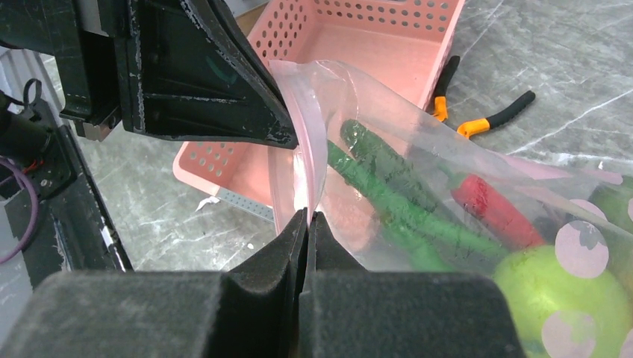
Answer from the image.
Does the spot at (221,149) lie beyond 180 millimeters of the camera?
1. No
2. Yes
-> 2
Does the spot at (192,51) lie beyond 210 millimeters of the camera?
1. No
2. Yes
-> 1
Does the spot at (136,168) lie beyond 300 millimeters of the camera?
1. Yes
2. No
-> 1
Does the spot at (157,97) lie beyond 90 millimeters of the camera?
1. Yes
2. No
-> 1
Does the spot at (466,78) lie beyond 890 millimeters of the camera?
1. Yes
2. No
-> 2
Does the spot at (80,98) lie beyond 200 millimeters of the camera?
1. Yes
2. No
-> 2
